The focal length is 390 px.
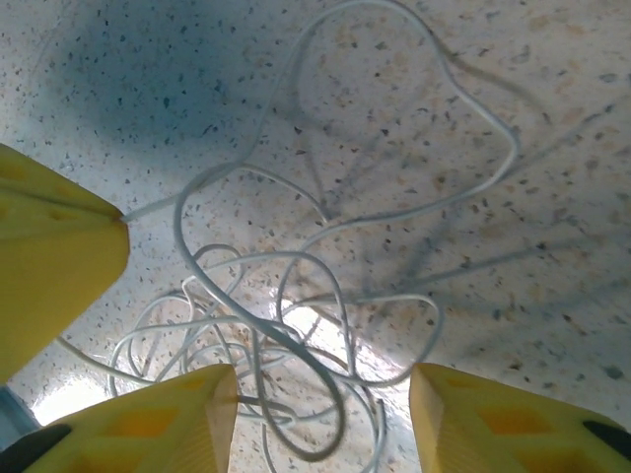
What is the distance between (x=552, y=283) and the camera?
10.4 cm

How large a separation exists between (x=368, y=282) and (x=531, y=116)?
67mm

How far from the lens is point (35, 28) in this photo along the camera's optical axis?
0.191 meters

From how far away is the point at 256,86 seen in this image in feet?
0.456

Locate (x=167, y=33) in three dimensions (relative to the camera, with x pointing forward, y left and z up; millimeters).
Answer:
(155, 61, 84)

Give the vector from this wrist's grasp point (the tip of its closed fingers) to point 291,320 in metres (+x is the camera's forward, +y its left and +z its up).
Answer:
(0.047, 0.011, 0.006)

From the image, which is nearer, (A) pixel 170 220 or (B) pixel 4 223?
(B) pixel 4 223

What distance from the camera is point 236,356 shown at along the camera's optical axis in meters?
0.151

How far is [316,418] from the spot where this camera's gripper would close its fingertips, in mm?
53

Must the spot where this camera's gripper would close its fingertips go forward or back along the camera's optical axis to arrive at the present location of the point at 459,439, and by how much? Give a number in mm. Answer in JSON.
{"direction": "back", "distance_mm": 31}

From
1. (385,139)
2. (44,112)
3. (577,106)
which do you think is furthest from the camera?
(44,112)

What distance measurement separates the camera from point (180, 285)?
16.1 centimetres

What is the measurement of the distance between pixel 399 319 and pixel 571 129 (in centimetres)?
7.1

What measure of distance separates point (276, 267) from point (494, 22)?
0.332 feet

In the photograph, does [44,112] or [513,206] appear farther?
[44,112]

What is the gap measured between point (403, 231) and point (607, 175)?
54mm

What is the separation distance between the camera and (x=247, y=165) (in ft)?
0.466

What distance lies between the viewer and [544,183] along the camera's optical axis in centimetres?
10.3

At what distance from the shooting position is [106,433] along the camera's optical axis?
65 mm

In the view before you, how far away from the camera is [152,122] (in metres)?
0.162

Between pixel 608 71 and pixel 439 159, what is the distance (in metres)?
0.045

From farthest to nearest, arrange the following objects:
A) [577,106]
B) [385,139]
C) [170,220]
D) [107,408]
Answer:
1. [170,220]
2. [385,139]
3. [577,106]
4. [107,408]

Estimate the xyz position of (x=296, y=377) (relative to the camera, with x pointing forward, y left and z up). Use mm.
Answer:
(140, 8, -50)

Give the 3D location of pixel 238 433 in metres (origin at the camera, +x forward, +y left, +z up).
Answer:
(0.153, 0.032, -0.077)

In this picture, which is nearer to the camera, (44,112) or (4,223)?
(4,223)

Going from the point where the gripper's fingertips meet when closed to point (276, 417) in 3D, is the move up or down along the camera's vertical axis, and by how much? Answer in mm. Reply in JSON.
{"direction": "down", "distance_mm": 32}

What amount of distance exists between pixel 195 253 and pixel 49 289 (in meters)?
0.081
